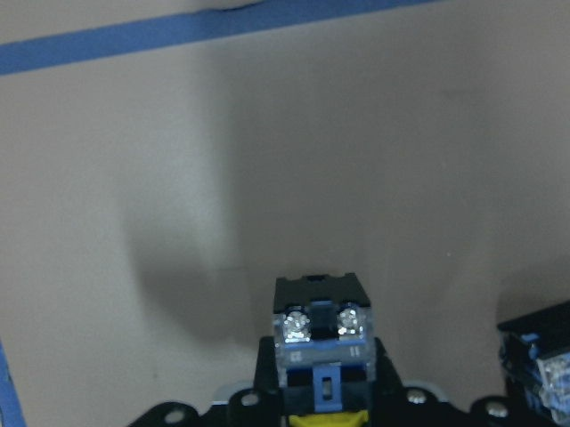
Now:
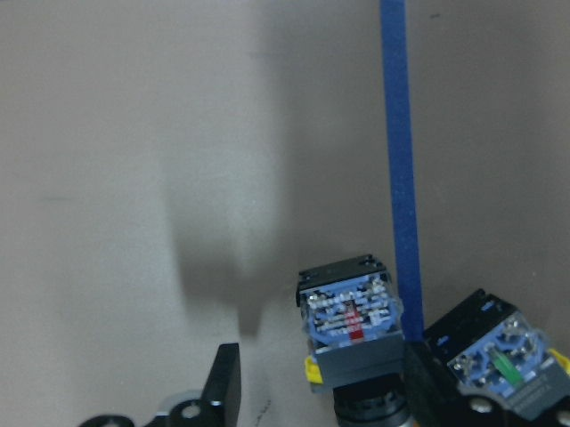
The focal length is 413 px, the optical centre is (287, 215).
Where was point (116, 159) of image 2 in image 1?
[218, 213]
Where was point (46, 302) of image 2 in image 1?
[158, 352]
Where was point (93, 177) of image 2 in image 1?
[196, 231]
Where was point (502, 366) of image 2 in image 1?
out of view
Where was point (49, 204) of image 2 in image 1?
[156, 260]
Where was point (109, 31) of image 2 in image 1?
[205, 93]
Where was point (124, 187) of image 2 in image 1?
[227, 238]
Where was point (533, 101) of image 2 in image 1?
out of view
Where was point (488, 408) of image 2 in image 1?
on the gripper
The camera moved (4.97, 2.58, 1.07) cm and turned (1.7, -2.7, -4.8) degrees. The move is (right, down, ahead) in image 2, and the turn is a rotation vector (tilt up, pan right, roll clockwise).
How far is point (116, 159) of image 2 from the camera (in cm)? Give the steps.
Same point in image 1: (218, 213)
Lens distortion: small
With the camera's turn undone = (218, 213) rotated by (-1.7, 2.7, 4.8) degrees = (238, 220)
Shift in x = 238 - 116 = 122 px
Pixels from centre = 238 - 287 = -49 px
Depth = (focal length · move right - pixels from centre · move ahead) / shift = (413 · 4.97 - (-49) · 1.07) / 122 = (2052.61 - (-52.43)) / 122 = 2105.04 / 122 = 17.3 cm
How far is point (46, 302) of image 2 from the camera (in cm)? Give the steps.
Same point in image 1: (158, 352)
Lens distortion: small
With the camera's turn undone = (158, 352) rotated by (-1.7, 2.7, 4.8) degrees = (166, 353)
Shift in x = 166 - 46 = 120 px
Pixels from centre = 166 - 287 = -121 px
Depth = (focal length · move right - pixels from centre · move ahead) / shift = (413 · 4.97 - (-121) · 1.07) / 120 = (2052.61 - (-129.47)) / 120 = 2182.08 / 120 = 18.2 cm
